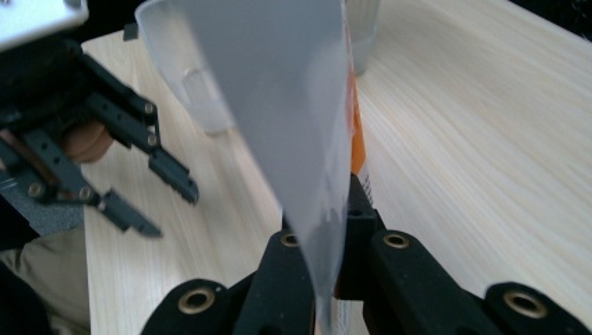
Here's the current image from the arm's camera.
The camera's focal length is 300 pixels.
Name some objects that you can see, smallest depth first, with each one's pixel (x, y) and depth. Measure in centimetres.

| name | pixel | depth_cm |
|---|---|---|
| clear plastic container | [362, 14] | 34.8 |
| clear plastic container | [169, 41] | 35.6 |

